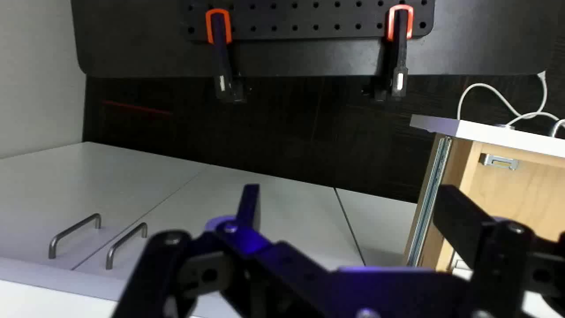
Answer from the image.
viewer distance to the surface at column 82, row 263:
17.7 in.
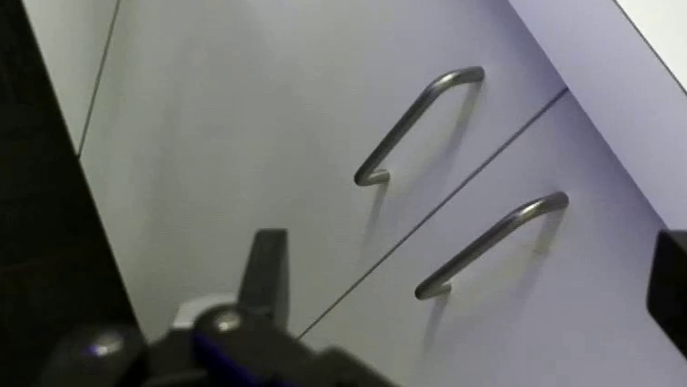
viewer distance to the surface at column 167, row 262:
31.8 in.
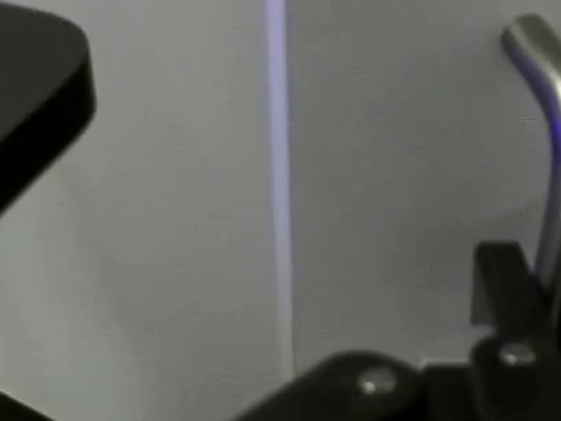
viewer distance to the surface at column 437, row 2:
5.8 in.
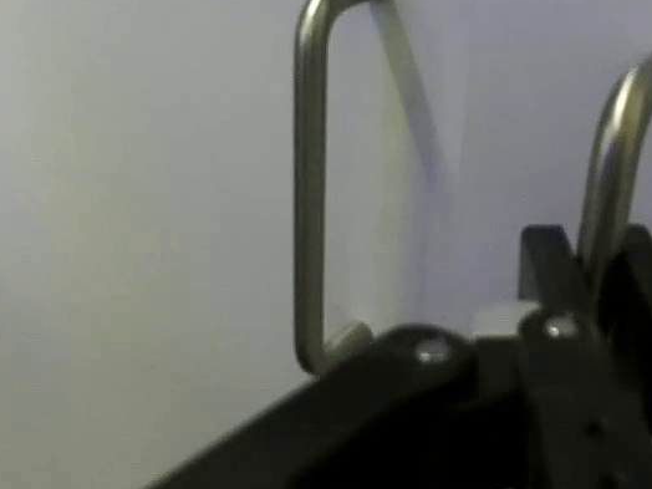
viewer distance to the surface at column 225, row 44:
10.6 in.
